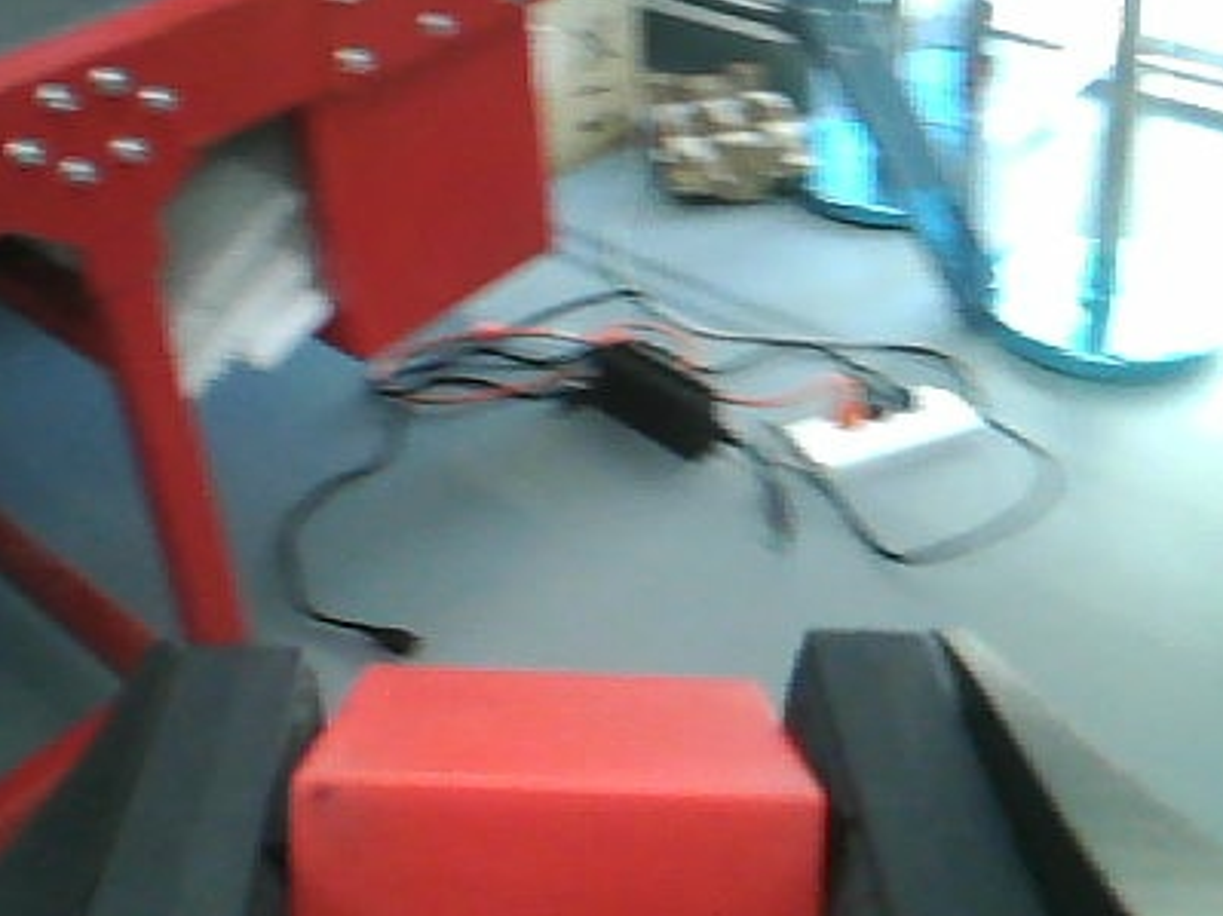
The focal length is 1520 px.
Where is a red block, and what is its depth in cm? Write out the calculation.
Pixel: (559, 868)
Edge pixels: (292, 889), (819, 889)
Apparent size = 819 − 292 = 527 px
Actual size ≈ 3.3 cm
Distance from the camera = focal length × actual size / apparent size = 1520 × 3.3 / 527 = 9.5 cm
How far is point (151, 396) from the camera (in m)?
1.11
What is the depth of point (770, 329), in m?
1.97
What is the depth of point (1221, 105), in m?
2.34
